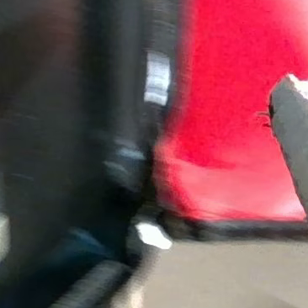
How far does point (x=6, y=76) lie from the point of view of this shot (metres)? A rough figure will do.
Roughly 0.18m.

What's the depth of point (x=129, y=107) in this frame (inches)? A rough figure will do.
Roughly 10in.

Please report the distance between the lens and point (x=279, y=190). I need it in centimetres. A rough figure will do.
Roughly 27cm.

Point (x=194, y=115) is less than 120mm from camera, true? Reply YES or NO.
NO.

